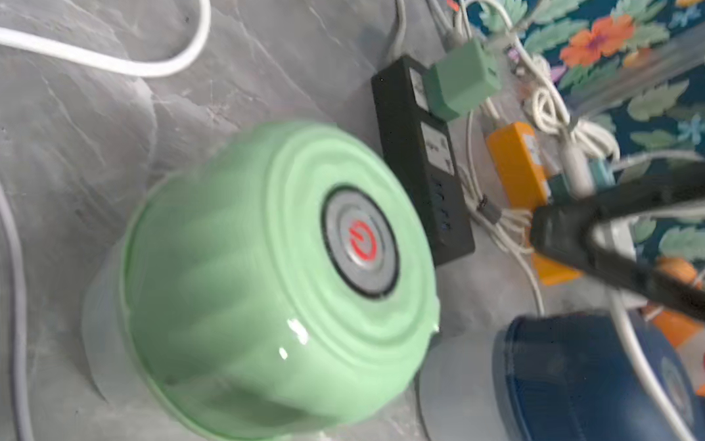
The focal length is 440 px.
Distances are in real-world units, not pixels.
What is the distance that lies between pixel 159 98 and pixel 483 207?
312 mm

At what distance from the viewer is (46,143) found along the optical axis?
165mm

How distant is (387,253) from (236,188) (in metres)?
0.045

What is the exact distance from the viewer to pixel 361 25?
42.4 centimetres

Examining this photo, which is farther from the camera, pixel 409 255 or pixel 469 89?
pixel 469 89

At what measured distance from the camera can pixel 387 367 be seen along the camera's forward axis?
0.113 meters

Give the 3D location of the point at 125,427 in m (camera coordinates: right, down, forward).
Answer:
(-0.087, 0.076, 0.152)

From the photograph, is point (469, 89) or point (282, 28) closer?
point (282, 28)

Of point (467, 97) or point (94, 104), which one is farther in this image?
point (467, 97)

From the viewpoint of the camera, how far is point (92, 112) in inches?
7.38

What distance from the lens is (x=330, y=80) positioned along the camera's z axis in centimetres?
35.2

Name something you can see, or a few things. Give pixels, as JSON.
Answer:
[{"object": "clear cup", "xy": [100, 327]}]

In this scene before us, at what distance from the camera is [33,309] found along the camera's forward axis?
0.140m

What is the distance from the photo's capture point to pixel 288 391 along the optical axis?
101 mm

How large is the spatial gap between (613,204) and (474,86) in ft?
0.708

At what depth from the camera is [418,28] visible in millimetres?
514

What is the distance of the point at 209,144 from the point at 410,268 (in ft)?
0.499

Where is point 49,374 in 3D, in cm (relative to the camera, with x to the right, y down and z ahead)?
(-11.0, 5.3, 13.7)
